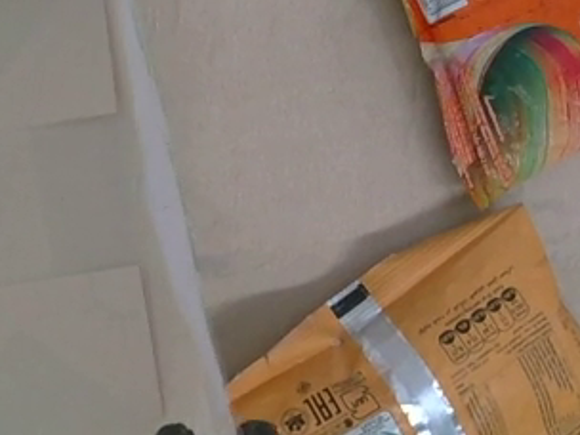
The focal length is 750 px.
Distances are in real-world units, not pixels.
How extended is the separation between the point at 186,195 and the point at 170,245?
0.87 inches

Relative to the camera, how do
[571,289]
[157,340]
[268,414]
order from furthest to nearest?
[571,289] > [157,340] > [268,414]

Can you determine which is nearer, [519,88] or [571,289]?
[519,88]

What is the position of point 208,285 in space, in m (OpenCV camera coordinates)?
(-0.035, 0.029, 0.316)

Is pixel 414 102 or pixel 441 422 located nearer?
pixel 441 422

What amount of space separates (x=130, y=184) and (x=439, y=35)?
14.0cm

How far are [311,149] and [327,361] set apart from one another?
0.089 m

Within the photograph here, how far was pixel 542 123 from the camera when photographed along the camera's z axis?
1.015 feet

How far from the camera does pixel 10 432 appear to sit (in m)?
0.308

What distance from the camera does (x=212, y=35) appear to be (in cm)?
31.5

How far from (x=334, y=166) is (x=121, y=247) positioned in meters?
0.097

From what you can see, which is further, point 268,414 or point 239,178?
point 239,178

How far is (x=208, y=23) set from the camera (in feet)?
1.033

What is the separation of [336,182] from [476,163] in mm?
57

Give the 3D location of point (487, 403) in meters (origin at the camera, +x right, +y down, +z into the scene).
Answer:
(0.076, 0.072, 0.300)

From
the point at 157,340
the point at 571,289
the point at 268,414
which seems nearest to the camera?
the point at 268,414

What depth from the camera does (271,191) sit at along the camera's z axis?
31.9cm

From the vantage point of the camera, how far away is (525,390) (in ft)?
0.998

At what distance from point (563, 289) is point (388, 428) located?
106 millimetres

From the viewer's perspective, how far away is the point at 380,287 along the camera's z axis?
1.002 ft

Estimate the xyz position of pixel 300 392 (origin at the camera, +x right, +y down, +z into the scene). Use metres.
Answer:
(0.004, 0.068, 0.295)

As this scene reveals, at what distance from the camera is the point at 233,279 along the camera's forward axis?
318mm

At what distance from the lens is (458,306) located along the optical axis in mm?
297
